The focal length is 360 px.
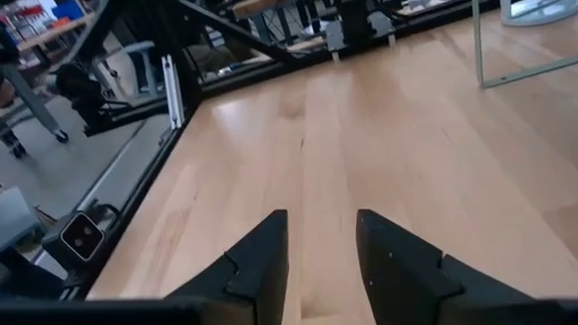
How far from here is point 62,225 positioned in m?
0.382

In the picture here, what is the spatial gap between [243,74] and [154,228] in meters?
0.425

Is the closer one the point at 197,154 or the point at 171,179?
the point at 171,179

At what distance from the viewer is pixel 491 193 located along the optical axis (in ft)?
0.967

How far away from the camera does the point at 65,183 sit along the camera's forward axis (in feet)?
9.542

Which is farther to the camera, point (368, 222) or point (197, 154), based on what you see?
point (197, 154)

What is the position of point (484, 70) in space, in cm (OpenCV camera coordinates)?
(25.6, -12.0, 46.4)

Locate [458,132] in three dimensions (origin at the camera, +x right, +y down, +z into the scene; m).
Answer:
(0.181, -0.032, 0.378)

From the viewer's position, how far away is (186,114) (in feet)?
2.331

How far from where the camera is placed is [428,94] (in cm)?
46.3

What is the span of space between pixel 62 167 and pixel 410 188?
3.651 meters

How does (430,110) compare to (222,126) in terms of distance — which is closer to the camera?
(430,110)

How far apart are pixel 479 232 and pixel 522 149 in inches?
4.34

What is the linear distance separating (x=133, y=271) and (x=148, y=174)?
209 mm

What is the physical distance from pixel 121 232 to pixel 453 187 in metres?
0.385

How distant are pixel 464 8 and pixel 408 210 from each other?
502 millimetres

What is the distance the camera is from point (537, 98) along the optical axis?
0.379m

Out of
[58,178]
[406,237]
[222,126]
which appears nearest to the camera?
[406,237]

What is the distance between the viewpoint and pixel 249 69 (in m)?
0.750

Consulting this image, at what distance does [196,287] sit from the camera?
6.1cm

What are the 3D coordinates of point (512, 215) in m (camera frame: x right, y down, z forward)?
(0.172, 0.041, 0.271)

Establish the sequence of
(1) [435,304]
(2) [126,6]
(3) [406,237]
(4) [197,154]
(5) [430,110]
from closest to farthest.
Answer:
(1) [435,304]
(3) [406,237]
(5) [430,110]
(4) [197,154]
(2) [126,6]

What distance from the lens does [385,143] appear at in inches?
16.03
